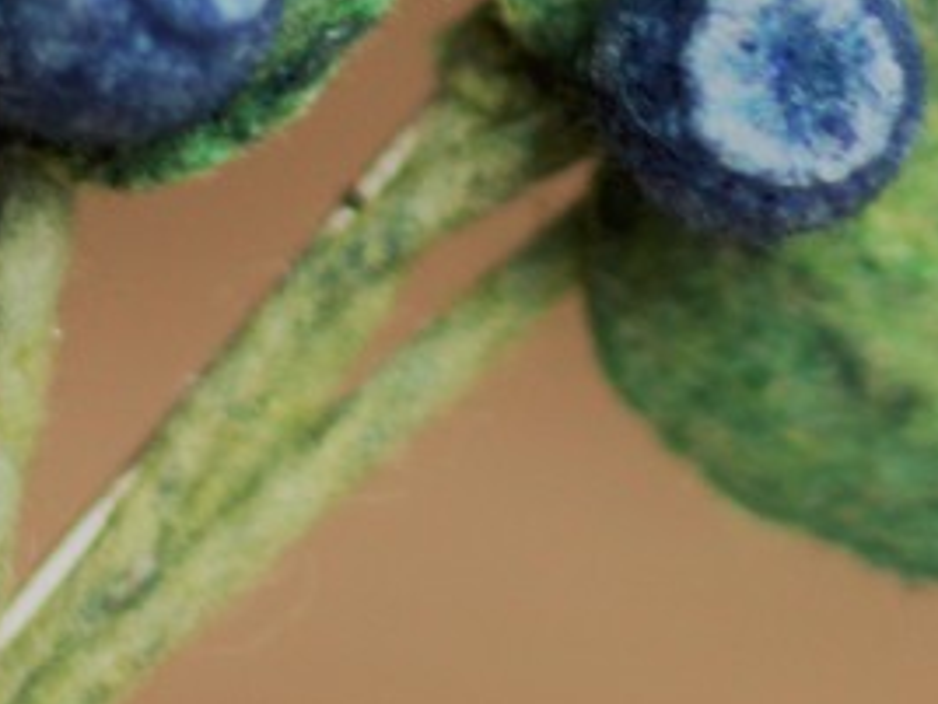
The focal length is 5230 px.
[request] Where along the depth axis is the felted green stem near (295, 344), counting from the camera?
[reply] 16.4 centimetres.
[request] Teleop here, how wide is the felted green stem near (295, 344) so I can set the jaws?
[reply] 0.4 centimetres.
